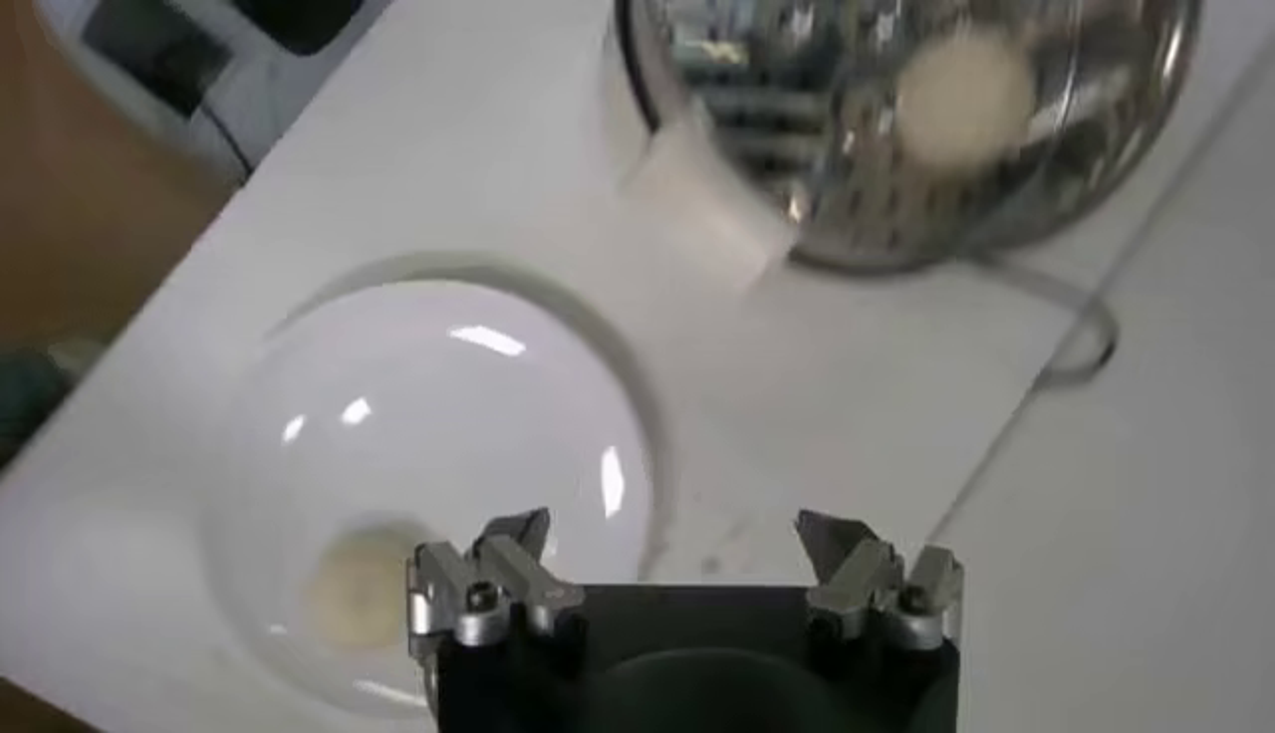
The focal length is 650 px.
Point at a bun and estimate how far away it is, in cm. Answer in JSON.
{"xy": [361, 588], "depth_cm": 46.7}
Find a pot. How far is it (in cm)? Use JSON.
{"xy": [799, 142], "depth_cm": 36.4}
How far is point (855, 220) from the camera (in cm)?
36.6
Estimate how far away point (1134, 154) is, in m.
0.324
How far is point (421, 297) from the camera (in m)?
0.460
